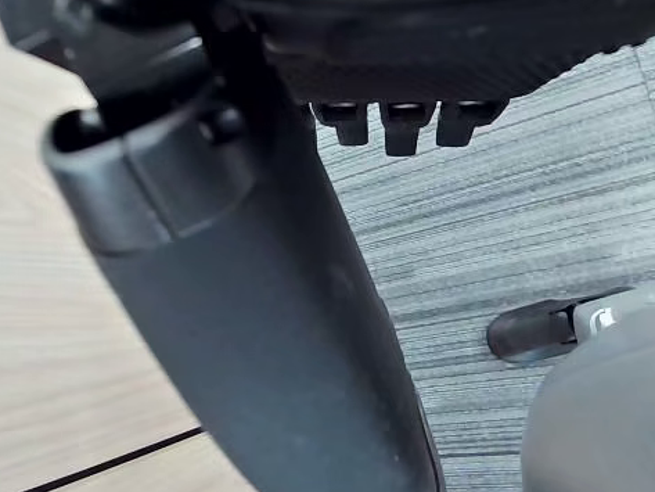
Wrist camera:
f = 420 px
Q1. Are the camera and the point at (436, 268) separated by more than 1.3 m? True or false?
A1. false

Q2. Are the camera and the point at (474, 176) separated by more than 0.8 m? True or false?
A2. false

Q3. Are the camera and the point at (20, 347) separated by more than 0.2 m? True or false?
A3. true

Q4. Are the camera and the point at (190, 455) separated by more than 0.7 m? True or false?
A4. false

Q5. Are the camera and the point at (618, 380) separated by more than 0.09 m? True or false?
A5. true

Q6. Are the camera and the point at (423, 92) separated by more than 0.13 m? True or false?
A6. false

